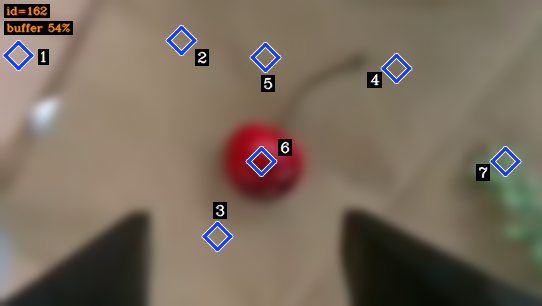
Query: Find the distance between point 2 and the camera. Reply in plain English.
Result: The distance from the camera to point 2 is 15.3 centimeters.
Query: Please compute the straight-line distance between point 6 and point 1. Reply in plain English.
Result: As the crow flies, point 6 to point 1 is 8.5 centimeters.
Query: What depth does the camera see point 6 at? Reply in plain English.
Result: By my estimate, point 6 is 15.5 centimeters from the camera.
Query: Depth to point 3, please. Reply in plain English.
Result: Measured from the camera, point 3 is 17.5 centimeters away.
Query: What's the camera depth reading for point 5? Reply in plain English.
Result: Looking through the camera, point 5 is about 15.7 centimeters away.
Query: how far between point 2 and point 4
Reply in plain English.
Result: The vector from point 2 to point 4 has a length of 6.5 centimeters.
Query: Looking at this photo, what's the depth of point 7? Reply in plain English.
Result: Point 7 appears at a camera distance of 17.3 centimeters.
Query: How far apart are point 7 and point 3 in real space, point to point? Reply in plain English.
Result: The distance separating point 7 and point 3 is roughly 9.4 centimeters.
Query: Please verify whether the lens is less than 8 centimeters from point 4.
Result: no
